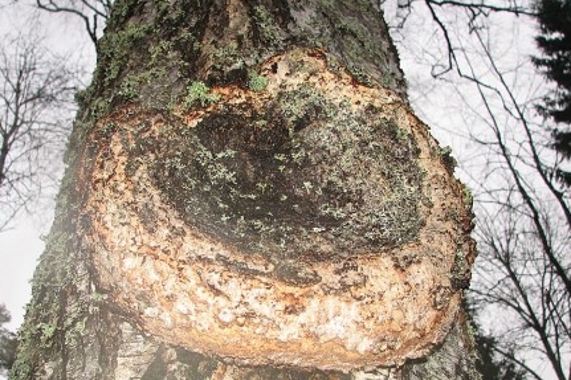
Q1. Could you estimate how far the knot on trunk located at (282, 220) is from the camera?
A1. 52.2 centimetres

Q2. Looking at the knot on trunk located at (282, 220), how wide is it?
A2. 36.0 centimetres

